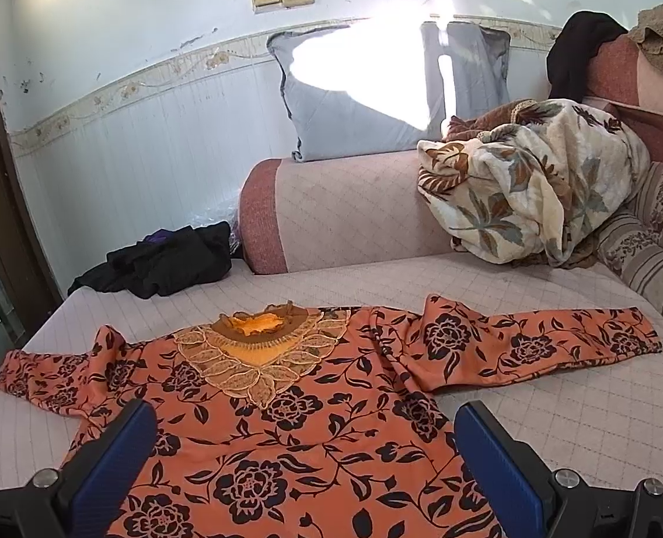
Prompt: Give me the range from the camera to the surface at (596, 380). In meters, please.
Response: 0.353 metres

Prompt: Locate the can and estimate the distance from the camera (meters).
Response: No can in view, so I can't say.

Prompt: At which pixel can you see a grey cushion, and how far away, in meters?
Response: (355, 101), 0.829 metres

Prompt: Tell which is farther away: the floral blanket at pixel (530, 176) or the surface at (522, 59).
Response: The surface at (522, 59)

